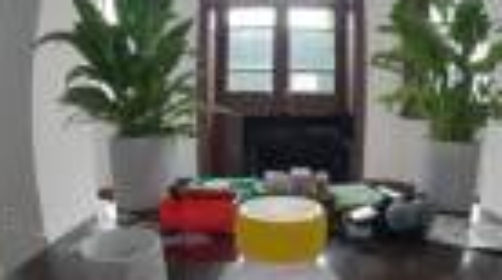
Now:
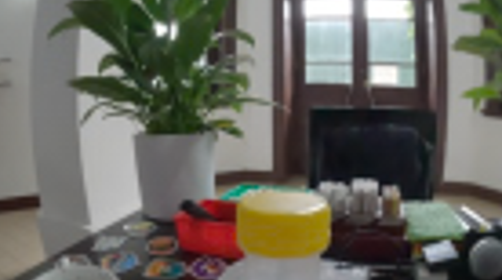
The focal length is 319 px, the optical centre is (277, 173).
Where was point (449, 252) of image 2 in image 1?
[370, 213]
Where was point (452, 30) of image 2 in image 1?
[372, 39]
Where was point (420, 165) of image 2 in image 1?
[340, 160]
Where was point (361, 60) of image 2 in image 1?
[282, 67]
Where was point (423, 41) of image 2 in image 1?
[343, 50]
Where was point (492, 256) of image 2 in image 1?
[404, 213]
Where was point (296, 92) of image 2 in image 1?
[218, 100]
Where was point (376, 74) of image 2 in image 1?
[296, 81]
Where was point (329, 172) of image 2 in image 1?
[262, 170]
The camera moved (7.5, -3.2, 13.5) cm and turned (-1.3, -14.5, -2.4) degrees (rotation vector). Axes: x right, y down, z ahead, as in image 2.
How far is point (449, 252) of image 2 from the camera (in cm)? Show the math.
In image 1: (370, 213)
Lens distortion: too large to triangulate
Depth by eye ≈ 35.4 cm
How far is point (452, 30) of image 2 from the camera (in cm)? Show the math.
In image 1: (372, 39)
Lens distortion: too large to triangulate
Depth by eye ≈ 265.1 cm
